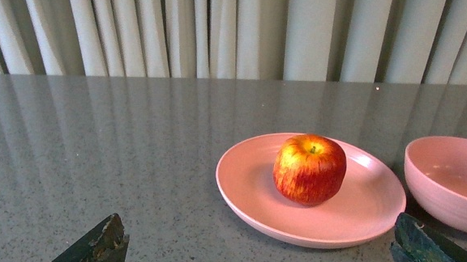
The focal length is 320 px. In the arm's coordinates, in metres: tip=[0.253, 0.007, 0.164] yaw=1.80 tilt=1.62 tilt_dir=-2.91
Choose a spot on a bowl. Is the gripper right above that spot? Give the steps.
Bowl: pixel (452, 195)
Going straight down, the gripper lands: below the image
Gap right in the image: about 0.190 m
Gap up in the image: about 0.147 m
Image right, in the arm's axes = (cos(yaw), sin(yaw)) = (cos(1.80), sin(1.80)) = (-0.227, 0.974)
Image up, in the arm's axes = (-sin(yaw), cos(yaw)) = (-0.974, -0.227)
Move = gap right * image right + gap up * image up = 0.190 * (-0.227, 0.974) + 0.147 * (-0.974, -0.227) = (-0.186, 0.152) m
New position = tip + move = (0.253, 0.007) + (-0.186, 0.152) = (0.067, 0.159) m
Distance to move = sqrt((-0.186)^2 + 0.152^2) = 0.240 m
Lined up (within 0.02 m)? 0.240 >= 0.02, so no
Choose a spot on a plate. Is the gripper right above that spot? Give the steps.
Plate: pixel (289, 219)
Going straight down, the gripper lands: below the image
Gap right in the image: about 0.060 m
Gap up in the image: about 0.171 m
Image right, in the arm's axes = (cos(yaw), sin(yaw)) = (cos(1.80), sin(1.80)) = (-0.227, 0.974)
Image up, in the arm's axes = (-sin(yaw), cos(yaw)) = (-0.974, -0.227)
Move = gap right * image right + gap up * image up = 0.060 * (-0.227, 0.974) + 0.171 * (-0.974, -0.227) = (-0.180, 0.020) m
New position = tip + move = (0.253, 0.007) + (-0.180, 0.020) = (0.073, 0.027) m
Distance to move = sqrt((-0.180)^2 + 0.020^2) = 0.181 m
Lined up (within 0.02 m)? 0.181 >= 0.02, so no
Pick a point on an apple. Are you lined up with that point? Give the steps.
Apple: pixel (310, 168)
Going straight down, the gripper lands: below the image
Gap right in the image: about 0.074 m
Gap up in the image: about 0.180 m
Image right, in the arm's axes = (cos(yaw), sin(yaw)) = (cos(1.80), sin(1.80)) = (-0.227, 0.974)
Image up, in the arm's axes = (-sin(yaw), cos(yaw)) = (-0.974, -0.227)
Move = gap right * image right + gap up * image up = 0.074 * (-0.227, 0.974) + 0.180 * (-0.974, -0.227) = (-0.192, 0.031) m
New position = tip + move = (0.253, 0.007) + (-0.192, 0.031) = (0.061, 0.038) m
Distance to move = sqrt((-0.192)^2 + 0.031^2) = 0.194 m
Lined up (within 0.02 m)? 0.194 >= 0.02, so no
